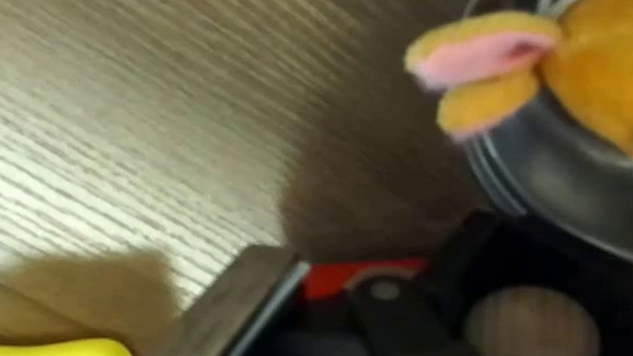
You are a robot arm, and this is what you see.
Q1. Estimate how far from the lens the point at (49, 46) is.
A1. About 7.0 inches from the camera.

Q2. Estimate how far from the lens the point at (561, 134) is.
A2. About 6.5 inches from the camera.

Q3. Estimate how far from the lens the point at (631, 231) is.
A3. About 6.7 inches from the camera.

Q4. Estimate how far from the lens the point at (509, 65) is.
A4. About 5.3 inches from the camera.

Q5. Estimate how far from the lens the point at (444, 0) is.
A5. About 6.3 inches from the camera.

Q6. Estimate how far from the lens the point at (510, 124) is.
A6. About 6.4 inches from the camera.

